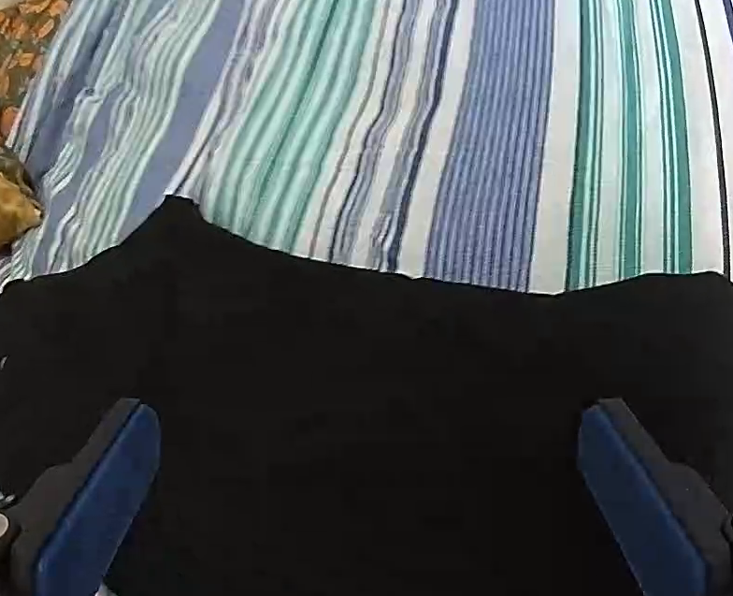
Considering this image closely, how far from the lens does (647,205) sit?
0.602 ft

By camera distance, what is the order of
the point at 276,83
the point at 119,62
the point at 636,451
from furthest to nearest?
the point at 119,62, the point at 276,83, the point at 636,451

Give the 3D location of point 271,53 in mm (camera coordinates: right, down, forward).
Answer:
(-72, -182, 401)

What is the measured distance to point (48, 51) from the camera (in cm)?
68.3

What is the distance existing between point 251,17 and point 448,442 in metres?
0.409

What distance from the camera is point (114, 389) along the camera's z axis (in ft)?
1.001

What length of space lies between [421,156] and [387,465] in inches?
5.67

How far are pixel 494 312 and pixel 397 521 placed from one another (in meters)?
0.076

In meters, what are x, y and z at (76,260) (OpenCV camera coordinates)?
(-0.263, -0.029, 0.474)

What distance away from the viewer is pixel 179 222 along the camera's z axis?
339mm

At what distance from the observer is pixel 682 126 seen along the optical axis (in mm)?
185

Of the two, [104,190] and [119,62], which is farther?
[119,62]

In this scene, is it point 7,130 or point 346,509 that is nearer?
point 346,509

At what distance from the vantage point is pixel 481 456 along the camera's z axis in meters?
0.171

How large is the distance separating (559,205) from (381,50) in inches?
6.89

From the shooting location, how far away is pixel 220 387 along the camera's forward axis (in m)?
0.258

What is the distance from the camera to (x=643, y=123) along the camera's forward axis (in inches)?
7.71

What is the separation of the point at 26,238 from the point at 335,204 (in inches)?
19.42

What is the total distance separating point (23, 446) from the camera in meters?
0.326

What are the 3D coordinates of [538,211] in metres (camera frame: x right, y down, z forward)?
(0.065, -0.032, 0.210)

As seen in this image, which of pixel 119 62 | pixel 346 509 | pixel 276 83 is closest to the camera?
pixel 346 509

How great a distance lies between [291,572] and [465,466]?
0.248 ft

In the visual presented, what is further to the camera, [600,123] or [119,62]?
[119,62]
